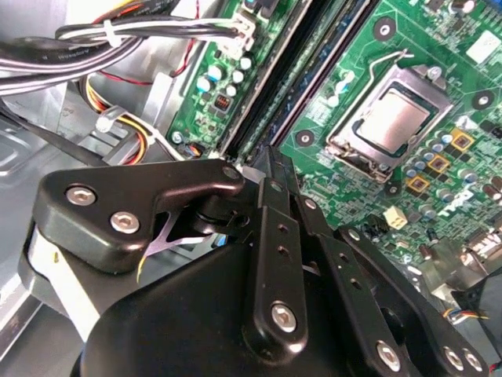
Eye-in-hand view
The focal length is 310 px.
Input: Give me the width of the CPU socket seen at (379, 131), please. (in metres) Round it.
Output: 0.07 metres
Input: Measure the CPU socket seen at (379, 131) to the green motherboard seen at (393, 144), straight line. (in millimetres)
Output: 14 millimetres
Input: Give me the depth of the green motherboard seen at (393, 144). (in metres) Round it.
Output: 0.20 metres
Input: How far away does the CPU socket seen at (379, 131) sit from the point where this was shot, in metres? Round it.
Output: 0.19 metres
